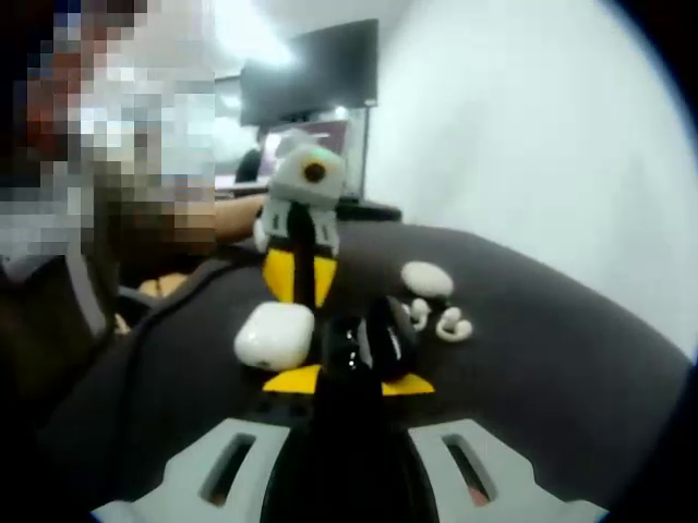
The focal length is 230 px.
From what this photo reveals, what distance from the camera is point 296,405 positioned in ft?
0.230

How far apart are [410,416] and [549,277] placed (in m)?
0.453

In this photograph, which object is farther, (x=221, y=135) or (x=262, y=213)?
(x=221, y=135)

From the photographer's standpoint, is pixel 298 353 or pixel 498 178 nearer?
pixel 298 353

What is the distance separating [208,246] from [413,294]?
1.045 feet

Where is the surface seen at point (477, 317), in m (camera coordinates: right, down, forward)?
(0.120, 0.052, 0.191)

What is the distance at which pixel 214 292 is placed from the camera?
0.666 feet

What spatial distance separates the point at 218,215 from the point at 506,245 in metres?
0.741

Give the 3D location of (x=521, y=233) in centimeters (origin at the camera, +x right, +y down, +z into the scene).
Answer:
(48.8, -8.2, 52.2)

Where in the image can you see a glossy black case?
(369,340)

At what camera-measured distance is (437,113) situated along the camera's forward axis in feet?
2.799

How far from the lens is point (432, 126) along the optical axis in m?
0.920

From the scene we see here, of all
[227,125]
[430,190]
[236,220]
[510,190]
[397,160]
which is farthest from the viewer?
[227,125]

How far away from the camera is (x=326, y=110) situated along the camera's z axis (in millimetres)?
654

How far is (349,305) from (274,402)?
5.46 inches

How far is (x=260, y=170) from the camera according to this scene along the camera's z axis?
0.846 meters

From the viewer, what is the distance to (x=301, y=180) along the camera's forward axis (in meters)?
0.226

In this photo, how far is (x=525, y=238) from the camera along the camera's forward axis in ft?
1.673
